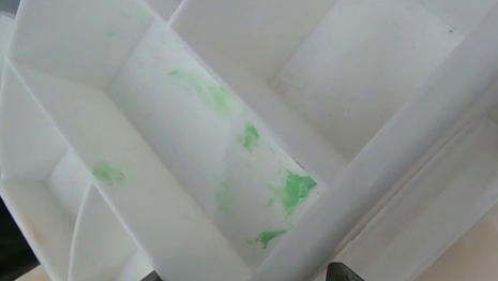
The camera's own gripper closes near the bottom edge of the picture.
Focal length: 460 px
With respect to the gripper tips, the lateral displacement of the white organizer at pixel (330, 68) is 0.028 m right.
